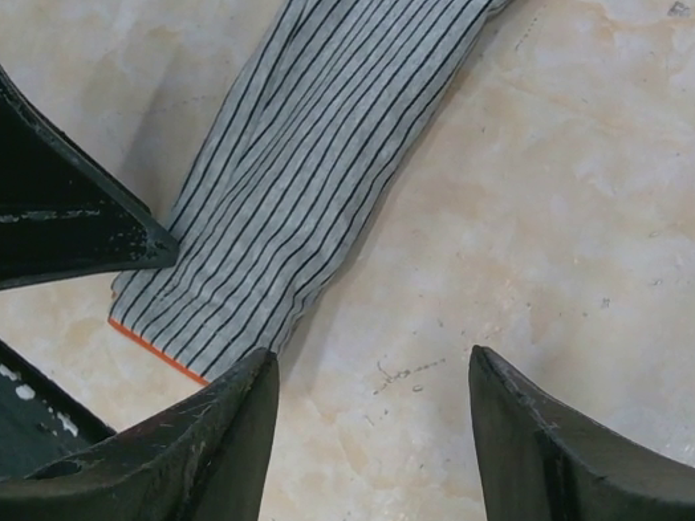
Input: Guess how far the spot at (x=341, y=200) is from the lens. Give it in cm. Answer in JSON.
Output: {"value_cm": 23.0}
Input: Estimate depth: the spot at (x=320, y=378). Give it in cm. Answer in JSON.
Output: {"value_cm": 23.9}
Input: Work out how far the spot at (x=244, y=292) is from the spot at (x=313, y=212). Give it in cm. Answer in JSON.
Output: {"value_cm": 4.2}
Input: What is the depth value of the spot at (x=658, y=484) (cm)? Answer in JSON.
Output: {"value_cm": 6.3}
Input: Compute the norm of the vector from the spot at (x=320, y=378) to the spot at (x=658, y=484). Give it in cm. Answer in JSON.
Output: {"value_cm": 18.4}
